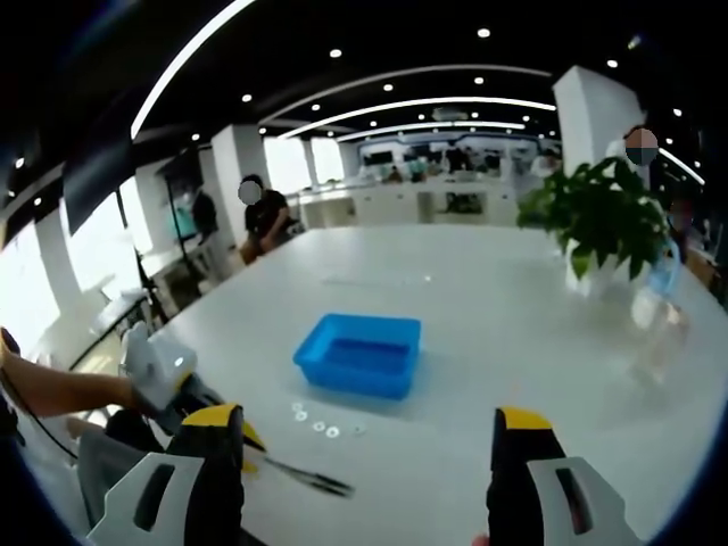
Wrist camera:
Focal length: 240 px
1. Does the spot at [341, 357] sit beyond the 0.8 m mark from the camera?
no
